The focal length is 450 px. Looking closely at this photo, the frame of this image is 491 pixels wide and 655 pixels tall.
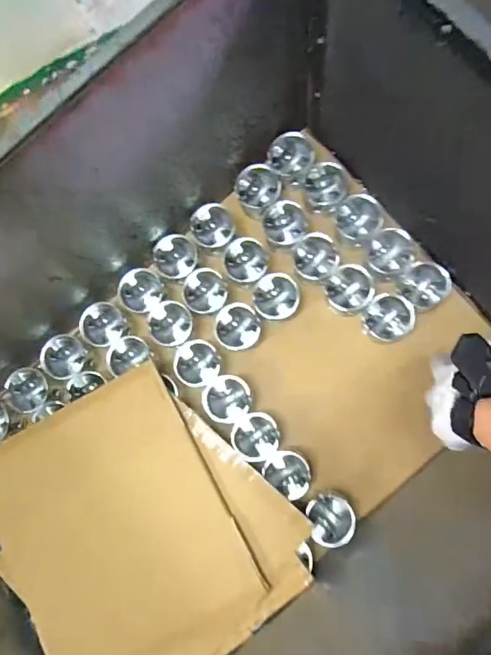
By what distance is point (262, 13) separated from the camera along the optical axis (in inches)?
24.47

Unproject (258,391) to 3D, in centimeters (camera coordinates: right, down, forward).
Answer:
(2.8, 13.6, 93.2)

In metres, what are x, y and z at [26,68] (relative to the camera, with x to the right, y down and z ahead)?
(-0.587, -0.694, 1.257)

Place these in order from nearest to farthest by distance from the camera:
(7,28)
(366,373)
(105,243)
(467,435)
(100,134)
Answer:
(467,435) → (100,134) → (105,243) → (366,373) → (7,28)

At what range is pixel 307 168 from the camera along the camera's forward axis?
2.960 feet

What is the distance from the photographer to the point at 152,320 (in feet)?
3.008

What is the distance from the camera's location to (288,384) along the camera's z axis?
3.074 feet

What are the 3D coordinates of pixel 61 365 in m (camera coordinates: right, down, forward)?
(-0.386, 0.081, 0.953)

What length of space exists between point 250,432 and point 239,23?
0.672m

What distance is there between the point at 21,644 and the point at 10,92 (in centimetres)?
134.2

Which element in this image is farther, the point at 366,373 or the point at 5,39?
the point at 5,39

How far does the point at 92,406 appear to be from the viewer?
0.885 metres

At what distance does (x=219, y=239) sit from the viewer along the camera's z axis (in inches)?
36.73

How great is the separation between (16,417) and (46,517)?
215mm

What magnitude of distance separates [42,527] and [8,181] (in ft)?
2.118

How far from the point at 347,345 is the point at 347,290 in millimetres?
118

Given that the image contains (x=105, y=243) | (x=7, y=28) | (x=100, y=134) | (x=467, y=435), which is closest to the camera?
(x=467, y=435)

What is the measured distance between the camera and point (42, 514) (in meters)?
0.872

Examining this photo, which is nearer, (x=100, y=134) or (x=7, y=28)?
(x=100, y=134)

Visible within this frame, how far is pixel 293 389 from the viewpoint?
937 mm

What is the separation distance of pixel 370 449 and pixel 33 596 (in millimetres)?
704

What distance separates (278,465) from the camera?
2.767ft
